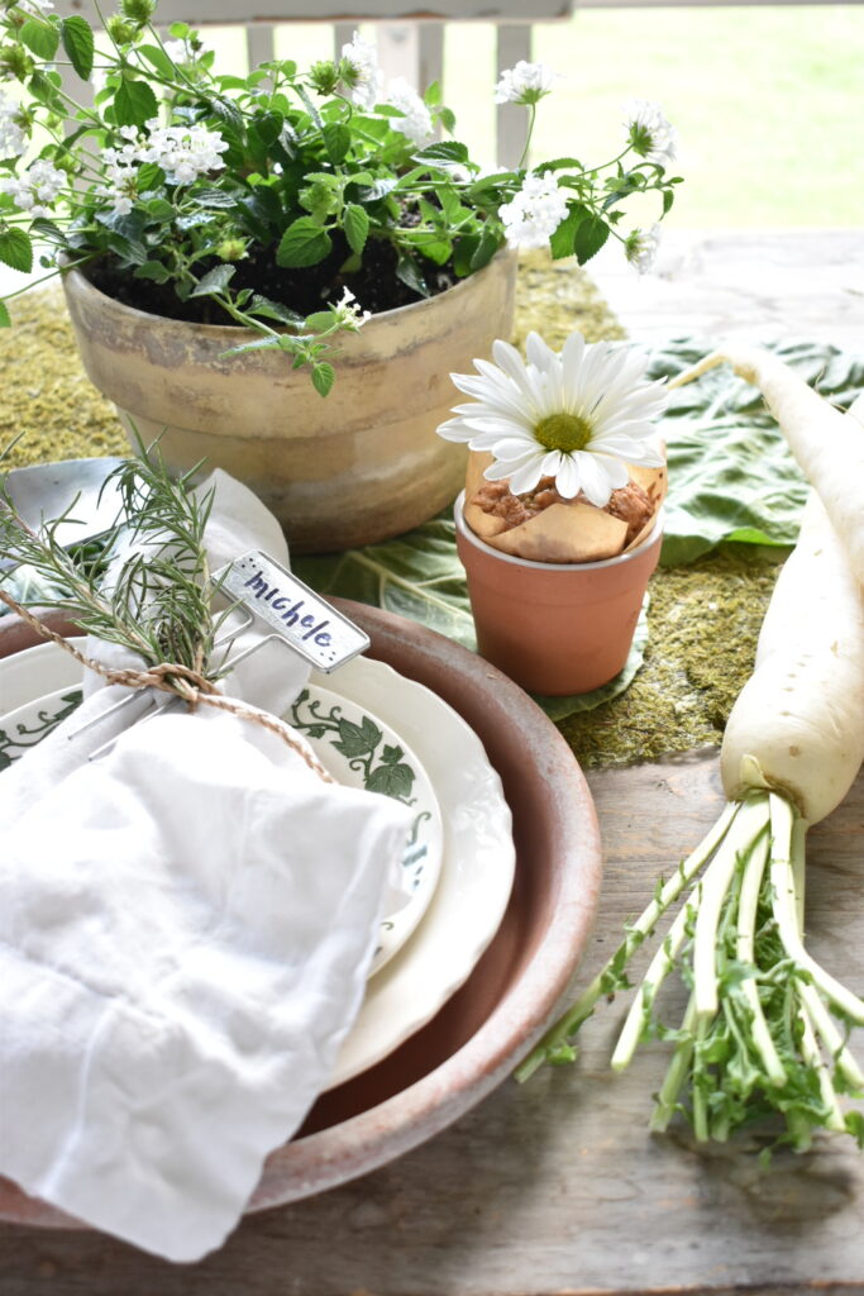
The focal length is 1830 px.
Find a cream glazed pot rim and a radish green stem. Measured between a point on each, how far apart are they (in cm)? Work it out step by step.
Cream glazed pot rim: at (549, 565), depth: about 79.2 cm
Radish green stem: at (624, 951), depth: about 69.2 cm
Gap in the image plane: about 15.2 cm
Depth gap = 79.2 - 69.2 = 10.0 cm
Distance = sqrt(gap in the image plane^2 + depth gap^2) = sqrt(15.2^2 + 10.0^2) = 18.2 cm
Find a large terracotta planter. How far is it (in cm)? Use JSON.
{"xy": [285, 417], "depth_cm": 83.4}
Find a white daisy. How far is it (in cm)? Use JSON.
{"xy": [559, 417], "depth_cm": 78.3}
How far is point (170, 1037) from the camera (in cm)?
60.9
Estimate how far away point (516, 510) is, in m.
0.798
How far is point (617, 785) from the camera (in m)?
0.819
